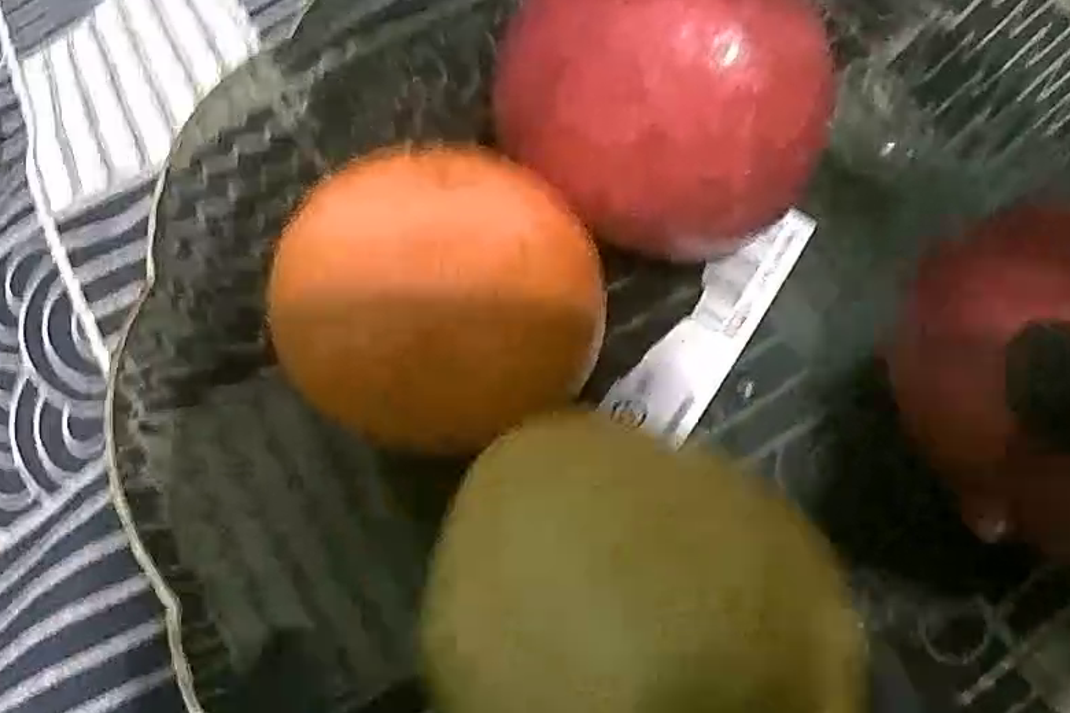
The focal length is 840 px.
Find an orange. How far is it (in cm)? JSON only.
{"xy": [436, 299], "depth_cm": 13.5}
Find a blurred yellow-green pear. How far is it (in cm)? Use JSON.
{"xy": [644, 627], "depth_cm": 8.5}
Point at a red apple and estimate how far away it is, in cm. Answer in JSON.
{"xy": [664, 92], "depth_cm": 14.3}
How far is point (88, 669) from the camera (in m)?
0.156
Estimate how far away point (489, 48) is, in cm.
20.6
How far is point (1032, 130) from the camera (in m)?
0.188
